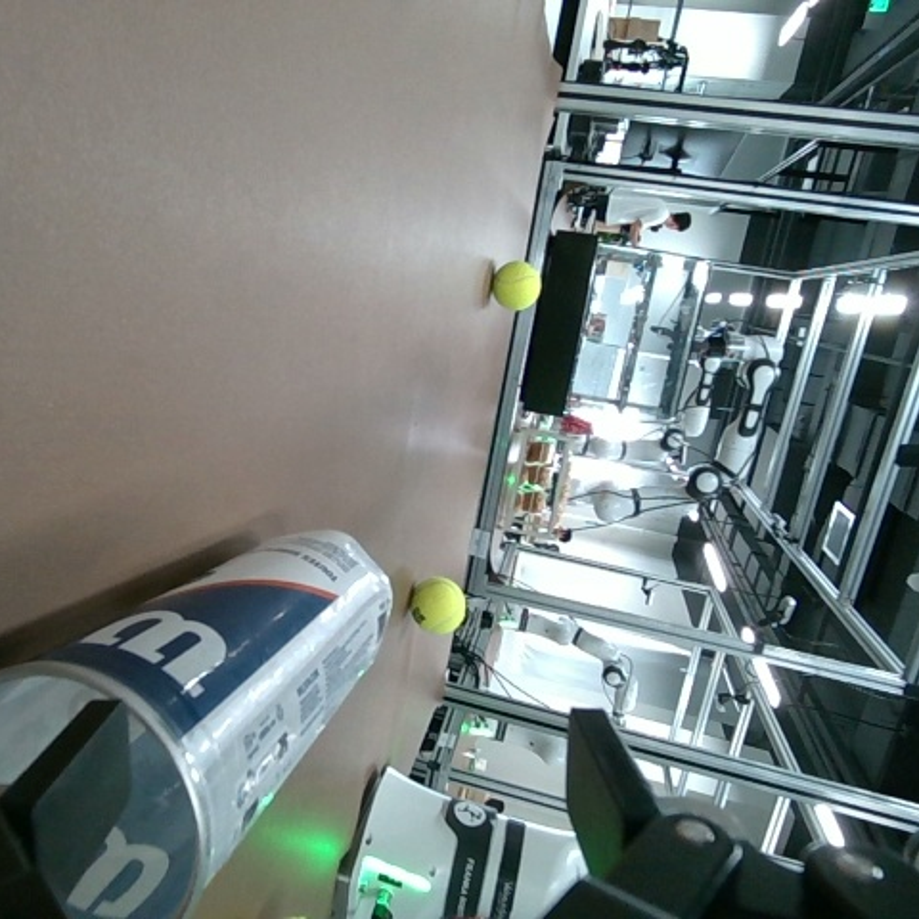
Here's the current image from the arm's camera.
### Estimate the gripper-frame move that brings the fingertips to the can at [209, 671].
4.0 cm to the left, 0.5 cm up, 3.5 cm forward

